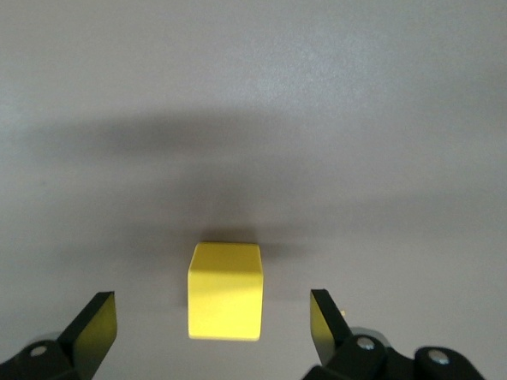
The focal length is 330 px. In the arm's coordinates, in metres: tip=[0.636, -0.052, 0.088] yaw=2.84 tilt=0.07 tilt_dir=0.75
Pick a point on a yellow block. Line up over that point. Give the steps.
Yellow block: at (226, 272)
Going straight down, the gripper lands at: (224, 232)
Error right in the image ~ 0.004 m
Error up in the image ~ -0.011 m
Image right, in the arm's axes = (cos(yaw), sin(yaw)) = (cos(2.84), sin(2.84)) = (-0.955, 0.297)
Image up, in the arm's axes = (-sin(yaw), cos(yaw)) = (-0.297, -0.955)
Move = error right * image right + error up * image up = 0.004 * (-0.955, 0.297) + (-0.011) * (-0.297, -0.955) = (-0.001, 0.012) m
New position = tip + move = (0.636, -0.052) + (-0.001, 0.012) = (0.635, -0.040) m
Distance to move = sqrt((-0.001)**2 + 0.012**2) = 0.012 m
Lined up to begin with (within 0.02 m)? 0.012 < 0.02, so yes
